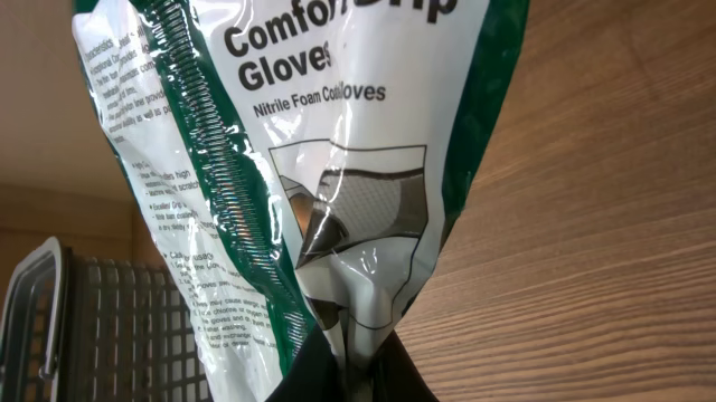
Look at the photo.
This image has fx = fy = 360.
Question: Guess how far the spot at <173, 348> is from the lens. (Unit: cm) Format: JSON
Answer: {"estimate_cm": 53.2}

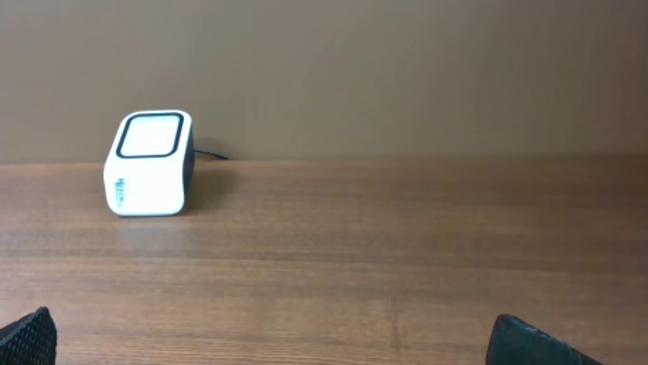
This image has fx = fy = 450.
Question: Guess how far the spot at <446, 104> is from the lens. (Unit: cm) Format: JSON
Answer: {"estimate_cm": 60.5}

